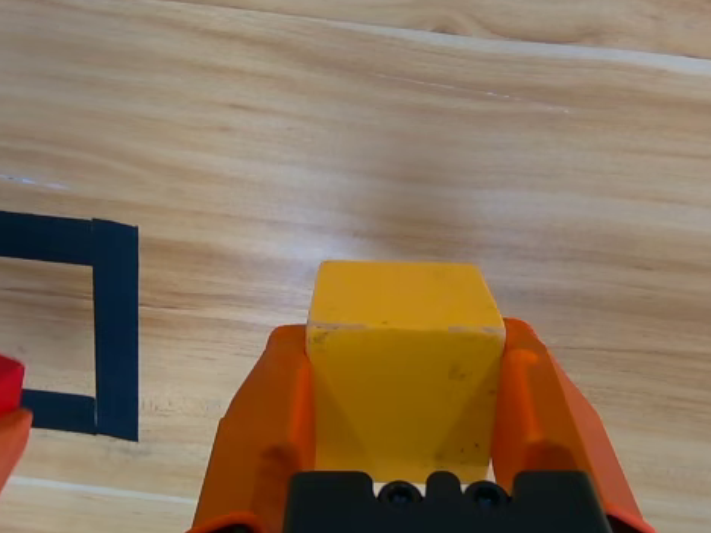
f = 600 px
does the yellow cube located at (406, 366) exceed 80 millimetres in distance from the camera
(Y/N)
Y
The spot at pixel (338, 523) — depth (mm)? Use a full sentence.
The image puts the spot at pixel (338, 523) at a depth of 73 millimetres.
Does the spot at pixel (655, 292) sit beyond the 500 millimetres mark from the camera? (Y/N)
N
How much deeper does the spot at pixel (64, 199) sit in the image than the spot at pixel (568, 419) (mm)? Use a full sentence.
Behind the spot at pixel (568, 419), at a greater camera distance, sits the spot at pixel (64, 199), by 152 millimetres.
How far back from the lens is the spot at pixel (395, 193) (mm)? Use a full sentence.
The spot at pixel (395, 193) appears at a camera distance of 243 millimetres.
